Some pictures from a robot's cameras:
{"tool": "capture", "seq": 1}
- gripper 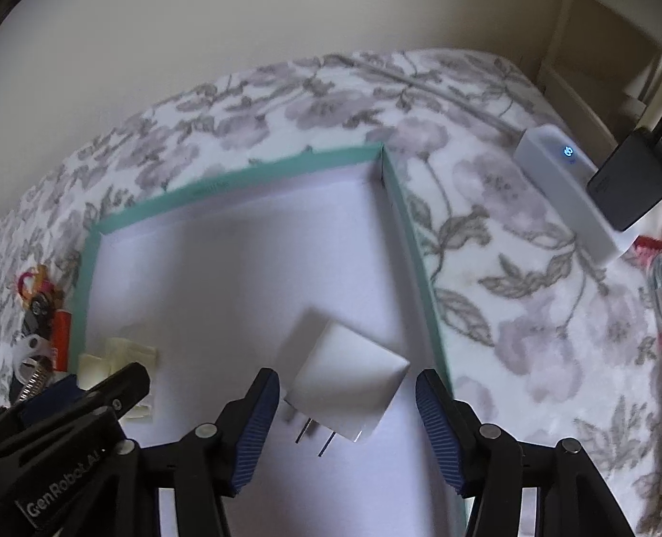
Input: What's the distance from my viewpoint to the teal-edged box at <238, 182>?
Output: The camera is 18.2 cm from the teal-edged box at <238, 182>.
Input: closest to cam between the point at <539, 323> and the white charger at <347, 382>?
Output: The closer one is the white charger at <347, 382>.
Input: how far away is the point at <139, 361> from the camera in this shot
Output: Roughly 14.3 cm from the viewpoint.
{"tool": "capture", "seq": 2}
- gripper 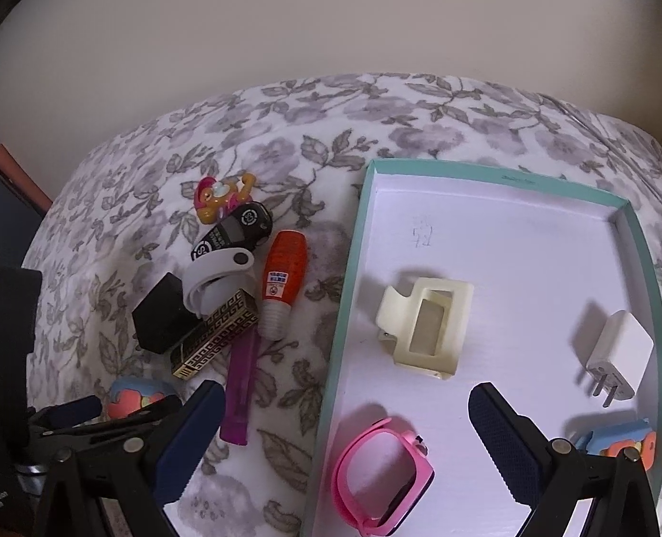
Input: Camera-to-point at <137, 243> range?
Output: It's roughly 28.2 cm from the lens.
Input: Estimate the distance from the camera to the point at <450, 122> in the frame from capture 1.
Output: 21.5 cm, roughly.
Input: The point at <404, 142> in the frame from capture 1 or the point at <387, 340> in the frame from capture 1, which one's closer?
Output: Closer: the point at <387, 340> in the frame from capture 1
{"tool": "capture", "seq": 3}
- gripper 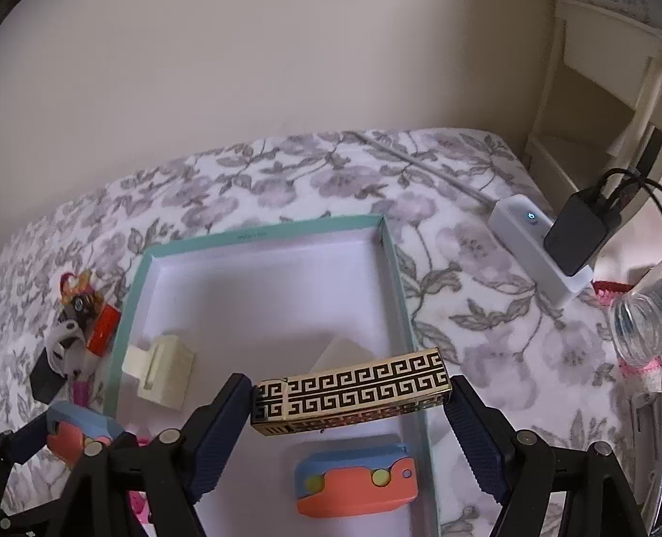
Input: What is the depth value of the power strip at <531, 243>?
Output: Approximately 21.8 cm.
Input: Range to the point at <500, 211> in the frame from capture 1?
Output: It's roughly 17.4 cm from the lens.
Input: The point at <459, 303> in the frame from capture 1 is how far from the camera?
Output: The depth is 15.3 cm.
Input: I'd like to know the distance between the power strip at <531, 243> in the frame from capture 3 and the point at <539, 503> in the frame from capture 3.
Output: About 23.7 cm, straight-line.
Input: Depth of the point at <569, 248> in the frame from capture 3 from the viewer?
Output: Close to 17.8 cm.
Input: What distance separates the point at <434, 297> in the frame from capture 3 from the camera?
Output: The camera is 22.4 cm from the point at <434, 297> in the frame from capture 3.
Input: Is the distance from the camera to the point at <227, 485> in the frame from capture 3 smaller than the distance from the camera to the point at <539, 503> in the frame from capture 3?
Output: No
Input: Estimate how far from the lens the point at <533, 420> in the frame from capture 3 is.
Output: Approximately 15.3 cm.
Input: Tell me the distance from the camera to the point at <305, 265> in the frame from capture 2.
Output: That's 20.4 cm.
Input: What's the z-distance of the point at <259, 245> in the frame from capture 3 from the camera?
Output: The point at <259, 245> in the frame from capture 3 sits about 26.2 cm away.
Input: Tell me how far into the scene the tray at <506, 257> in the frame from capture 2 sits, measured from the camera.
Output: Looks like 17.9 cm.
